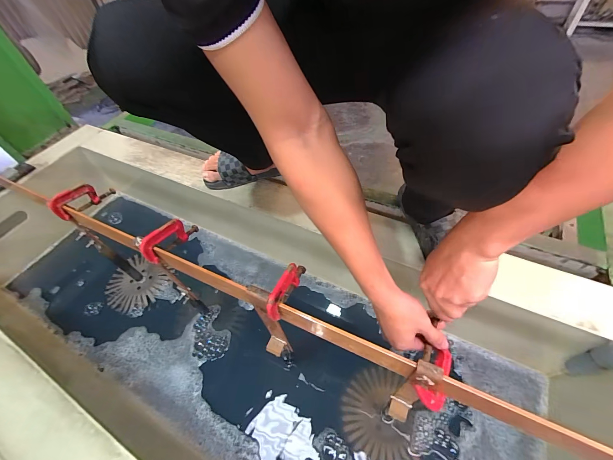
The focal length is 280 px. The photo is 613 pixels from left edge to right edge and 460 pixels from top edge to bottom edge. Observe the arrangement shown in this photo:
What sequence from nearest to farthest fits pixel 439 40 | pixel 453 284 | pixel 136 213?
1. pixel 453 284
2. pixel 439 40
3. pixel 136 213

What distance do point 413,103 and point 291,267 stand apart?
31.1 cm

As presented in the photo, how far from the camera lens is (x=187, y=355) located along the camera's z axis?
0.72 m

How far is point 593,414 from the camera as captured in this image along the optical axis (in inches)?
19.76

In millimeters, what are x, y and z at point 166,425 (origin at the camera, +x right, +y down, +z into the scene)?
(-308, 430, 613)

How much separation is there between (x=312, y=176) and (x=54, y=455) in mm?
566

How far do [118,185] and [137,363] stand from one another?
2.264ft

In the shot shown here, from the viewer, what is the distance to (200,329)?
29.49 inches

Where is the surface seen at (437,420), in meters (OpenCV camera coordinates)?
(0.274, 0.398, 0.582)

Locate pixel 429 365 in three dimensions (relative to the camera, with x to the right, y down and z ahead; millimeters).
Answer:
(152, 168, 345)

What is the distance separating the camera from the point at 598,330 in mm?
451

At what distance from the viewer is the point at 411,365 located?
1.160 feet

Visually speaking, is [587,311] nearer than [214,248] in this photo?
Yes

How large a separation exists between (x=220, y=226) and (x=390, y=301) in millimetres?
773

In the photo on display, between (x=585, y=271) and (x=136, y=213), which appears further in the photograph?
(x=136, y=213)

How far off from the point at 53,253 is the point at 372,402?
3.800 ft

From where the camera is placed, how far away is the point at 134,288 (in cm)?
86.2

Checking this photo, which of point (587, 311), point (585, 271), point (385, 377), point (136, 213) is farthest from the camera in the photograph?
point (136, 213)

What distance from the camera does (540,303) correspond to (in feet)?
1.62

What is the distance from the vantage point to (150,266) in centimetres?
88.7

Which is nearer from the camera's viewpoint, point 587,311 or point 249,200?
point 587,311

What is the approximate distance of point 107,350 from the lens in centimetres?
73.3

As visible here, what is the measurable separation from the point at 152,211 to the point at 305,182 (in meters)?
1.14
